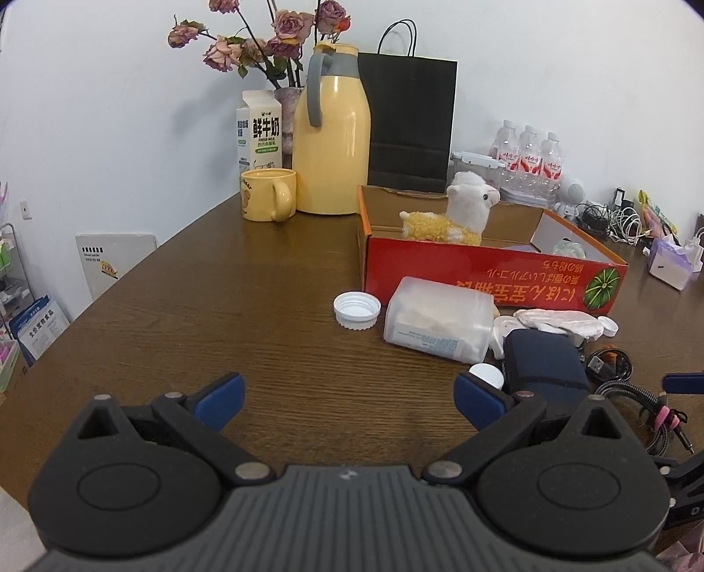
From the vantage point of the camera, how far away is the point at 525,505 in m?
0.04

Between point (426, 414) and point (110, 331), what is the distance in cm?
29.1

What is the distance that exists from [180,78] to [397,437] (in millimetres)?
945

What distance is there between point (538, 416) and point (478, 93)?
80.0 cm

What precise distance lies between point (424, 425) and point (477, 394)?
9.7 cm

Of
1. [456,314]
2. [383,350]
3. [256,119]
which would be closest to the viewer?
[456,314]

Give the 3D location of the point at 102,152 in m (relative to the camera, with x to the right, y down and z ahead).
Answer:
(-0.791, -0.451, 0.751)

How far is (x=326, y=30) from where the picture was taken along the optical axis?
0.46 m

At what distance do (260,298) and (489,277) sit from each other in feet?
0.74

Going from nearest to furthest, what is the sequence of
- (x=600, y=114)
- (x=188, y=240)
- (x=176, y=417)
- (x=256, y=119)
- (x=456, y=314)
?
(x=176, y=417) < (x=456, y=314) < (x=188, y=240) < (x=256, y=119) < (x=600, y=114)

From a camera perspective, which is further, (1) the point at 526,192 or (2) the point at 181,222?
(2) the point at 181,222

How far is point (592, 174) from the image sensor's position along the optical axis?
27.02 inches

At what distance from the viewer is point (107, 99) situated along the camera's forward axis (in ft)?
2.18

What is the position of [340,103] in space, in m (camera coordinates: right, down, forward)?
(-0.017, -0.312, 0.474)

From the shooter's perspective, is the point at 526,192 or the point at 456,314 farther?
the point at 526,192

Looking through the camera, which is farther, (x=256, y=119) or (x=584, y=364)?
(x=256, y=119)

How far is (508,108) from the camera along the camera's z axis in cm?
64.4

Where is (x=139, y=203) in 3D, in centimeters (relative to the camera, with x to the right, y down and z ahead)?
(-65.1, -28.1, 83.5)

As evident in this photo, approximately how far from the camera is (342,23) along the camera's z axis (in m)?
0.42

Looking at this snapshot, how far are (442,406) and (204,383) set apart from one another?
0.17m

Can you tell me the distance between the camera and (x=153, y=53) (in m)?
0.61

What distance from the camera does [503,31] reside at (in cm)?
54.1

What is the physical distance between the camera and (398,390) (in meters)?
0.23
